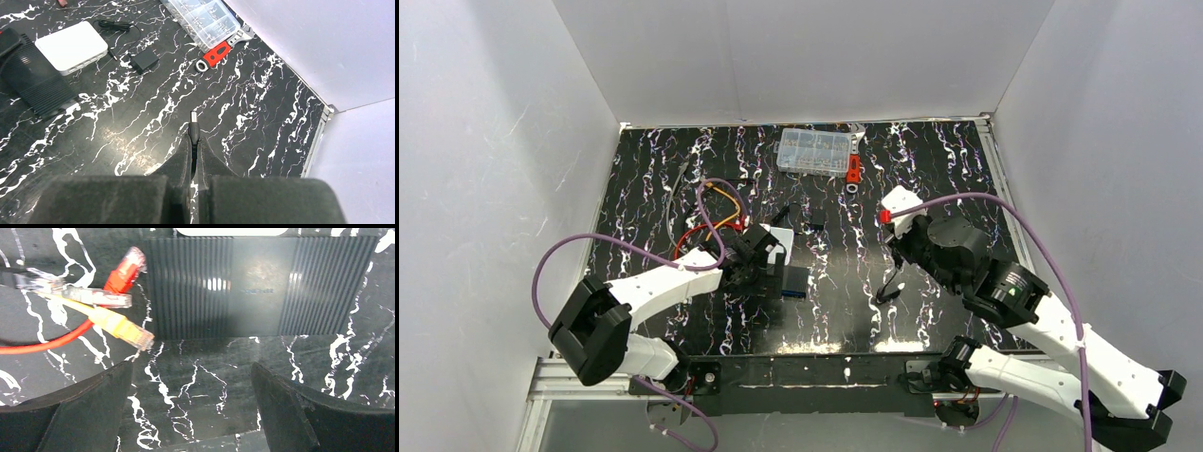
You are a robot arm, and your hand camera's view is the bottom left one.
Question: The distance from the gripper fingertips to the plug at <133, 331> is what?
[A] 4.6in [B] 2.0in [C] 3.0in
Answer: B

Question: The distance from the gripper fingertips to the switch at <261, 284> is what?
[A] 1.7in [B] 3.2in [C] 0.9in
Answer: B

